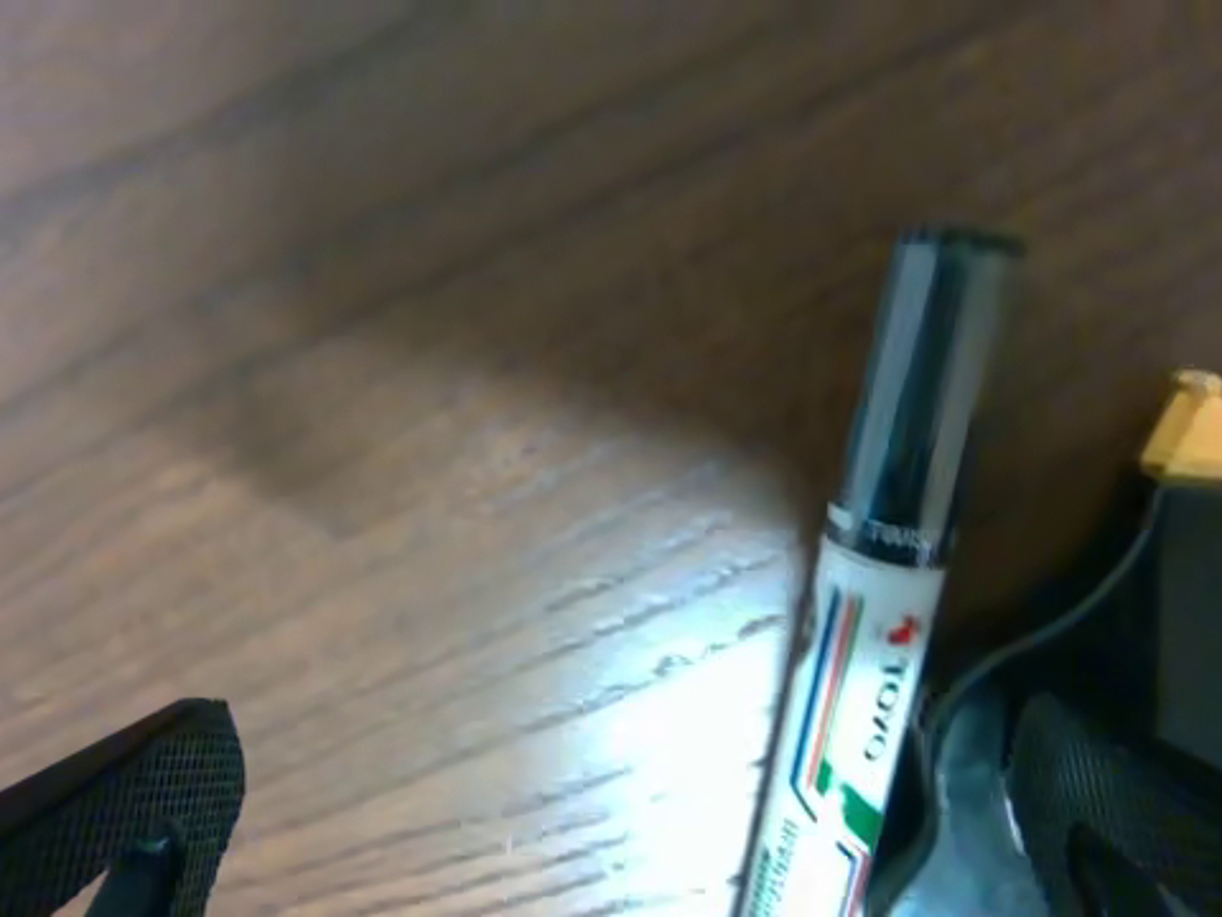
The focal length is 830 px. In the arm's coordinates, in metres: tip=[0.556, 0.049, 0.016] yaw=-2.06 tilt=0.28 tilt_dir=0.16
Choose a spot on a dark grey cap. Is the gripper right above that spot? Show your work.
Dark grey cap: at (892, 510)
Where the gripper would land: (646, 660)
Error right in the picture ≈ 0.030 m
Error up in the picture ≈ 0.029 m
Picture right, in the arm's axes = (cos(yaw), sin(yaw)) = (cos(-2.06), sin(-2.06)) = (-0.470, -0.883)
Picture up, in the arm's axes = (-sin(yaw), cos(yaw)) = (0.883, -0.470)
Move = error right × picture right + error up × picture up = 0.030 × (-0.470, -0.883) + 0.029 × (0.883, -0.470) = (0.012, -0.040) m
Target = tip + move = (0.556, 0.049) + (0.012, -0.040) = (0.568, 0.009) m
Distance to move = √(0.012² + (-0.040)²) = 0.042 m
Lined up (within 0.02 m)? 0.042 ≥ 0.02, so no
